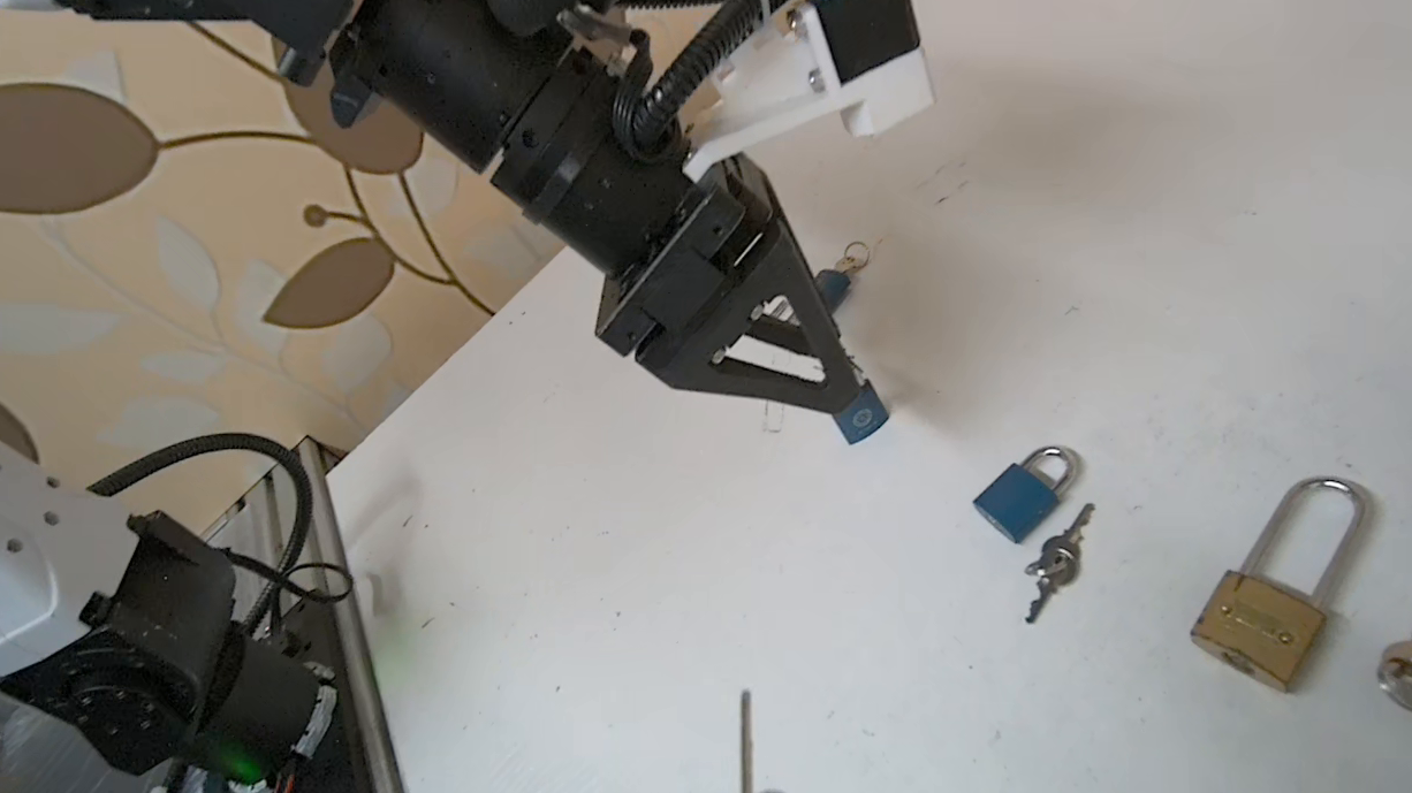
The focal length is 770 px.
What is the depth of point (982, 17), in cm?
57.8
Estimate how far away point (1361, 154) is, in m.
0.350
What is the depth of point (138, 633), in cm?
34.6
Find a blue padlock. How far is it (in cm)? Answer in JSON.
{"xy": [1024, 492], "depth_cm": 31.9}
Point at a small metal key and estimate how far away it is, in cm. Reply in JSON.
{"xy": [1055, 569], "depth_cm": 29.9}
